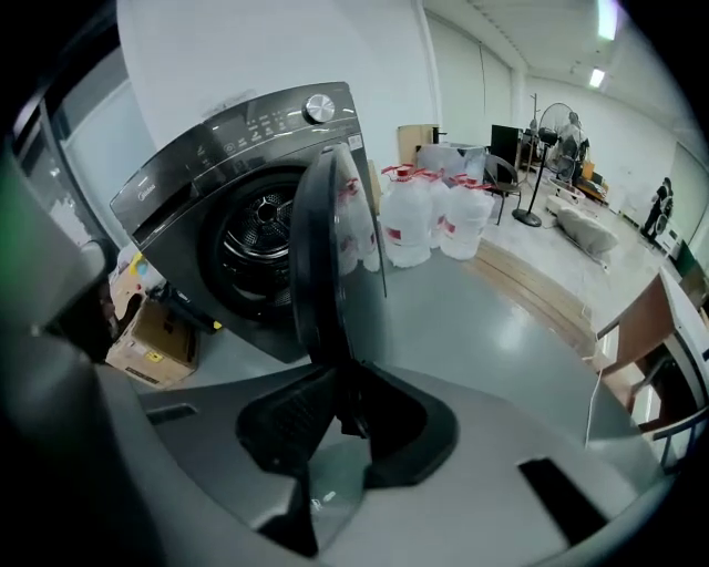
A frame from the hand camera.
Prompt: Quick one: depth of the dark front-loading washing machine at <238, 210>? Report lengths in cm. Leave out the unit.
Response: 31.0

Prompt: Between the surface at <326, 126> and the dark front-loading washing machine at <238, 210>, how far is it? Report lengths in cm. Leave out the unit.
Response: 27.4

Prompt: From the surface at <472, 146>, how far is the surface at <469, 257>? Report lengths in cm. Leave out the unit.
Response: 116.8

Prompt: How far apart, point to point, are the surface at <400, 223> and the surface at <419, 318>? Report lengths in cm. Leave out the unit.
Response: 48.1

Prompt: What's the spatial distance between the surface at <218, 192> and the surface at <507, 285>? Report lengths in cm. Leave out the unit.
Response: 136.7

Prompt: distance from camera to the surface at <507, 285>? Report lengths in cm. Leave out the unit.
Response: 83.2

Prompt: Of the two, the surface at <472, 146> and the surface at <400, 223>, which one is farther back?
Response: surface at <472, 146>

